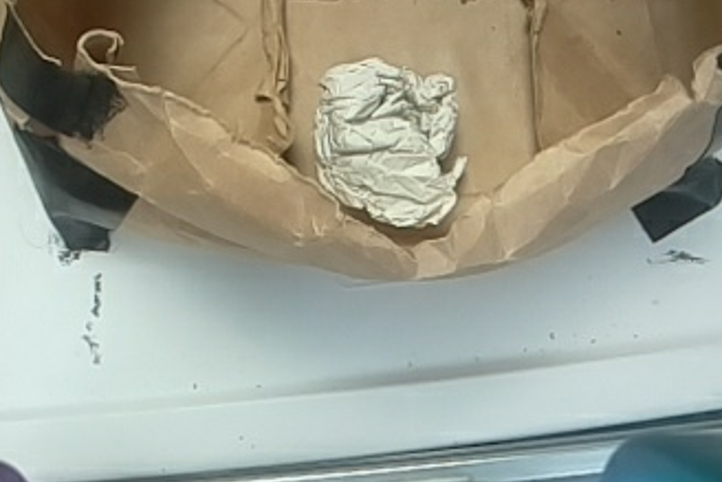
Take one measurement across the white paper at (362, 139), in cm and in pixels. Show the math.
Physical size ≈ 5.0 cm
Opposite edges: (312, 132), (447, 151)
Apparent size = √((447 - 312)² + (151 - 132)²) = 136 px
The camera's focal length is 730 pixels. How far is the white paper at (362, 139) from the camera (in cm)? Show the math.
Depth = focal length · physical size / apparent size = 730 · 5.0 / 136 = 26.8 cm
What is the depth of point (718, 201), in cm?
28.5
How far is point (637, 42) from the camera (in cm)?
29.6
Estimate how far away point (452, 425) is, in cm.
28.3
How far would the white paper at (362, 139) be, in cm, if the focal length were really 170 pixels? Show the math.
Depth = focal length · physical size / apparent size = 170 · 5.0 / 136 = 6.2 cm
